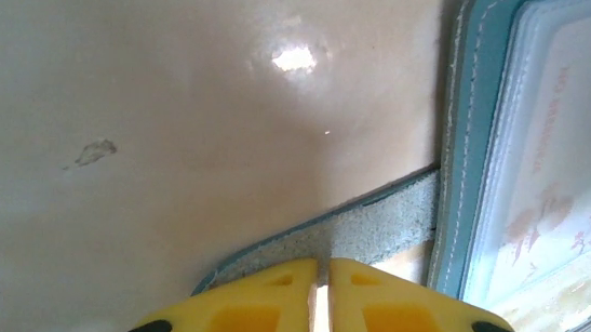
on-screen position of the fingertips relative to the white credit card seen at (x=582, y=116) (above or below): below
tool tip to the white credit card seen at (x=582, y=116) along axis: 1.5 centimeters
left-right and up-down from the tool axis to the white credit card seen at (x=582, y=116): 5.7 centimeters right and 3.3 centimeters up
